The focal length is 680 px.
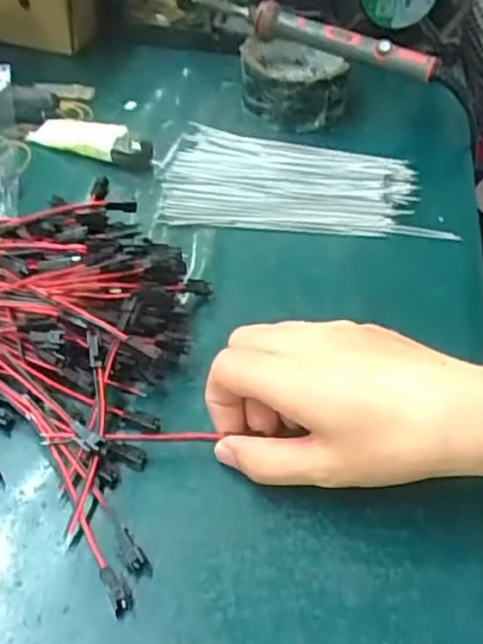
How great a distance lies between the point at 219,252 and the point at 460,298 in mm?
147

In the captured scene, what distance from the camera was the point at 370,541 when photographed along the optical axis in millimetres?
302

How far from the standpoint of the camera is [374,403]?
0.271 m

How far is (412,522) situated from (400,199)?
234 mm

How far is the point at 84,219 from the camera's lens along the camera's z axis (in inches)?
15.06

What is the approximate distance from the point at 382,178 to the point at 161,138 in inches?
6.66

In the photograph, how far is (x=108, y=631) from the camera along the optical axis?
26.7 centimetres

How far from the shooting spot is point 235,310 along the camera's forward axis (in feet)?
1.297

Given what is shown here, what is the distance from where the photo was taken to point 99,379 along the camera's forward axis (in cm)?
33.0

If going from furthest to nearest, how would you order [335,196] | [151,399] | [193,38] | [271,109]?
[193,38], [271,109], [335,196], [151,399]

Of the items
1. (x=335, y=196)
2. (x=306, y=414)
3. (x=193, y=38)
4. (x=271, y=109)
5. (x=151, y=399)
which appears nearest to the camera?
(x=306, y=414)

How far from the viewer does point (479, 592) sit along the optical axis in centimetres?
28.7

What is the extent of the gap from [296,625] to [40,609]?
104 mm

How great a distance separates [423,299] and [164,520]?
0.669 feet

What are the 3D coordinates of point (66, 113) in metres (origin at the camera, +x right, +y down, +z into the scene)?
(-0.135, -0.161, 0.528)

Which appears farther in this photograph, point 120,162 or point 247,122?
point 247,122

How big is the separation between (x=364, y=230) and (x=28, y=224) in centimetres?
21.0

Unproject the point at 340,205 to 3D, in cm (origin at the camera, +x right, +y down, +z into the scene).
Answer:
(6.5, -7.6, 45.5)

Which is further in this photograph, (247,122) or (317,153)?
(247,122)

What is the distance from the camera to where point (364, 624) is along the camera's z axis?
275mm

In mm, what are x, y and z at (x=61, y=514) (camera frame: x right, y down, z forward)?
(-80, 86, 299)

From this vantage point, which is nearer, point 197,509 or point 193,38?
point 197,509

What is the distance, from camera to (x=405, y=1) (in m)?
0.578
